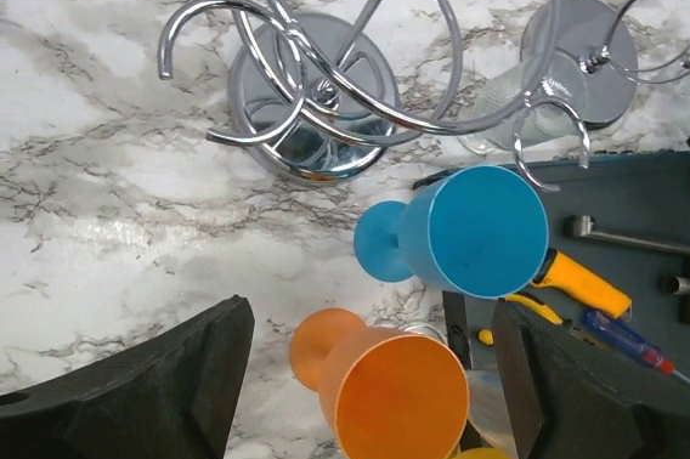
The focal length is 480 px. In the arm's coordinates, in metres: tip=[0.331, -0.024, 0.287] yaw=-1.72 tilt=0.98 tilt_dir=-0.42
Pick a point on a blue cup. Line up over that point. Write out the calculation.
Blue cup: at (486, 231)
Spot straight below the gripper: (264, 287)
Error right in the picture ≈ 0.142 m
Error up in the picture ≈ 0.043 m
Picture right, in the arm's axes = (cos(yaw), sin(yaw)) = (cos(-1.72), sin(-1.72)) = (-0.149, -0.989)
Picture up, in the arm's axes = (-sin(yaw), cos(yaw)) = (0.989, -0.149)
Move = error right · picture right + error up · picture up = 0.142 · (-0.149, -0.989) + 0.043 · (0.989, -0.149) = (0.021, -0.147) m
Target = tip + move = (0.331, -0.024) + (0.021, -0.147) = (0.352, -0.171) m
Length of the move = √(0.021² + (-0.147)²) = 0.148 m
Lined up already (within 0.02 m)? 0.148 ≥ 0.02, so no
